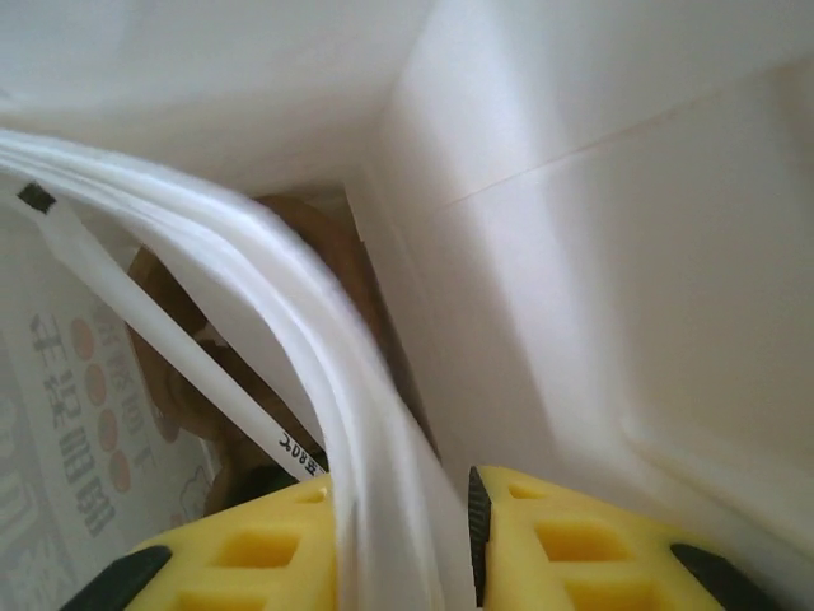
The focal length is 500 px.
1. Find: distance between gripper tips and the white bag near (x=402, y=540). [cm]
About 1.9 centimetres straight-line.
